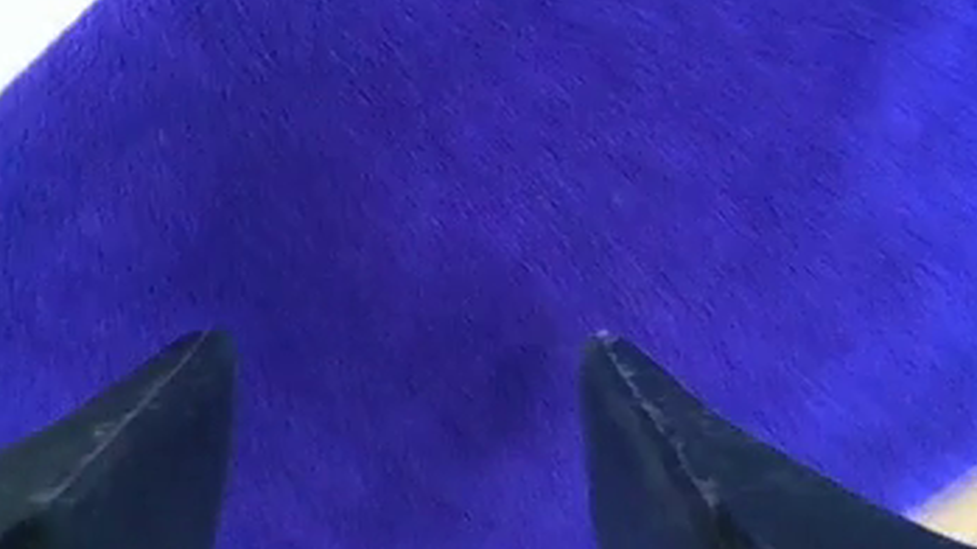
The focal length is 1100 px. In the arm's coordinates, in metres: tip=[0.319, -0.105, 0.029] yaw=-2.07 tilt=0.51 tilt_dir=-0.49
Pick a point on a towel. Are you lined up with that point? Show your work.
Towel: pixel (664, 51)
Spot straight below the gripper: (409, 301)
Gap right in the picture: about 0.036 m
Gap up in the picture: about 0.038 m
Picture right, in the arm's axes = (cos(yaw), sin(yaw)) = (cos(-2.07), sin(-2.07)) = (-0.479, -0.878)
Picture up, in the arm's axes = (-sin(yaw), cos(yaw)) = (0.878, -0.479)
Move = gap right * picture right + gap up * picture up = 0.036 * (-0.479, -0.878) + 0.038 * (0.878, -0.479) = (0.016, -0.050) m
New position = tip + move = (0.319, -0.105) + (0.016, -0.050) = (0.335, -0.155) m
Length of the move = sqrt(0.016^2 + (-0.050)^2) = 0.052 m
Lined up (within 0.02 m)? 0.052 >= 0.02, so no
